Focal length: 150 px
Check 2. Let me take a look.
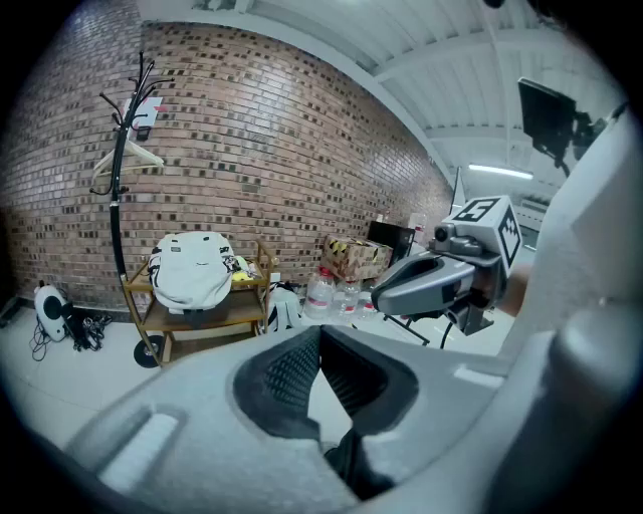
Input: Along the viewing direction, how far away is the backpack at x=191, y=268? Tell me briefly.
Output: Estimated at 0.51 metres.
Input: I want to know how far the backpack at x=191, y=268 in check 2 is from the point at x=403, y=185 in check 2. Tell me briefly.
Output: About 2.41 metres apart.
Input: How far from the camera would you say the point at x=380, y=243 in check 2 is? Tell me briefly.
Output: Roughly 1.63 metres.
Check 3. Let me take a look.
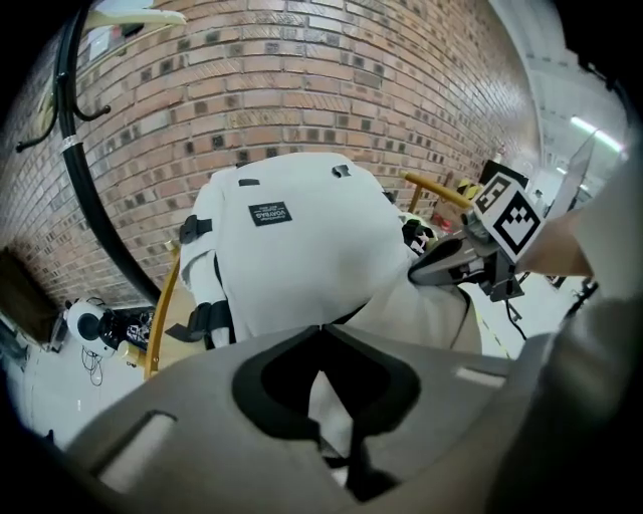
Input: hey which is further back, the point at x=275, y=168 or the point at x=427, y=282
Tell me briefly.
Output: Probably the point at x=275, y=168.
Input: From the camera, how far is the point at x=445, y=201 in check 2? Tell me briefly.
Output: Roughly 2.97 metres from the viewpoint.
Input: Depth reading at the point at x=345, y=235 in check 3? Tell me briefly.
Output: It's roughly 0.19 metres from the lens.
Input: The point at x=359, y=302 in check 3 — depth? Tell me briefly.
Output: Roughly 0.16 metres.
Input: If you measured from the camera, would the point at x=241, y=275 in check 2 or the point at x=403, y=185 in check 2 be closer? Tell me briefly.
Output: The closer one is the point at x=241, y=275 in check 2.
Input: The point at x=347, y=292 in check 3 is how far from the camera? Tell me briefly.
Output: It's about 0.15 metres away.
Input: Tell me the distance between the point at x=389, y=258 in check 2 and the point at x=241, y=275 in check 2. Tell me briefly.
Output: I'd say 1.34 metres.
